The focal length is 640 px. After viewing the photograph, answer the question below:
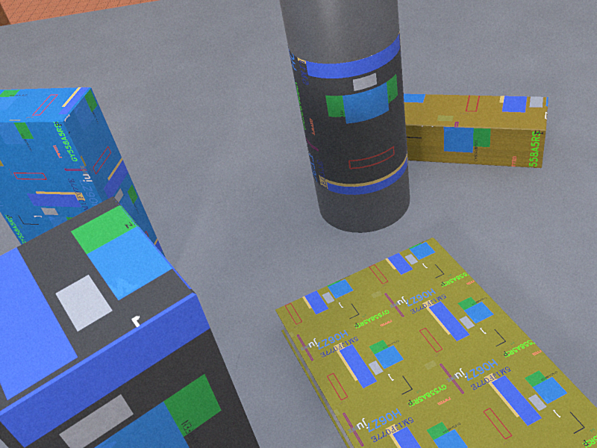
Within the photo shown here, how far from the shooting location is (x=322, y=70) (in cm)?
41.3

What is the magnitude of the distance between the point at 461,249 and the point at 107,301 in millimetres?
314

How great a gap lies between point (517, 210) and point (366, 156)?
133 millimetres

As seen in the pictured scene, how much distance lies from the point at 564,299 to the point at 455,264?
7.5 cm

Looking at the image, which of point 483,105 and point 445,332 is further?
point 483,105

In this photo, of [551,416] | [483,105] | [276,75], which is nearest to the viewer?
[551,416]

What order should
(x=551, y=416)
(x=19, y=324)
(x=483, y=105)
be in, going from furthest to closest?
(x=483, y=105), (x=551, y=416), (x=19, y=324)

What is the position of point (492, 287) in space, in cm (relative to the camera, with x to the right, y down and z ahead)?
(13.5, 4.4, 44.5)

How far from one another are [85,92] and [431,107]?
293 mm

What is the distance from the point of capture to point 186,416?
0.251 m

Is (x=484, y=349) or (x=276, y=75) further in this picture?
(x=276, y=75)

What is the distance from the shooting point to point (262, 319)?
0.459m

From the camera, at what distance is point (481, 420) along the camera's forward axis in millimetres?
349

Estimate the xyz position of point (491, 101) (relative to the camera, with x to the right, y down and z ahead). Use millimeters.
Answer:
(163, -103, 540)

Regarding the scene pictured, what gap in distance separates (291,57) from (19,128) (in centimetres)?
17.8

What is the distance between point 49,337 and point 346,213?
30.9cm

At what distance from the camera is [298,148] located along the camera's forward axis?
60.5 cm

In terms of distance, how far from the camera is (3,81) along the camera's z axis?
0.817 metres

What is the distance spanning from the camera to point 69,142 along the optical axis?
0.378 m

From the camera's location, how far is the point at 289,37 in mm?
419

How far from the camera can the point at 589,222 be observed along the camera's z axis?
0.474m

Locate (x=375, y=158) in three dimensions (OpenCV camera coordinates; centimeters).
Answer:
(5.6, -4.7, 45.9)

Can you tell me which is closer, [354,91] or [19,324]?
[19,324]
